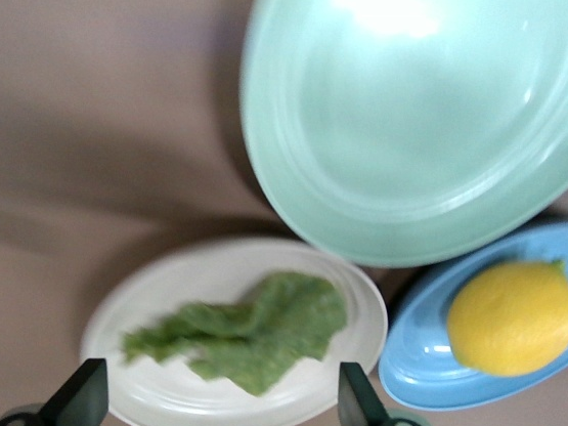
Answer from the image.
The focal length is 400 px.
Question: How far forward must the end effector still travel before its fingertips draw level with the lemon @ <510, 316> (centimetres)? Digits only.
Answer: 8.5

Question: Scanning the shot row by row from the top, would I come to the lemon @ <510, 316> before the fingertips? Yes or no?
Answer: yes

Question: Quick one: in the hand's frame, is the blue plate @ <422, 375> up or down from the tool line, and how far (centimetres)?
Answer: down by 7.5

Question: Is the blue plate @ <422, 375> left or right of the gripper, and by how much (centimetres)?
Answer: right by 15.8

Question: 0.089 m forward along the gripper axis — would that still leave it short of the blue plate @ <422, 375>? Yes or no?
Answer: yes

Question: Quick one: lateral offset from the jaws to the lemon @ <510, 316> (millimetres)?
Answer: right by 175

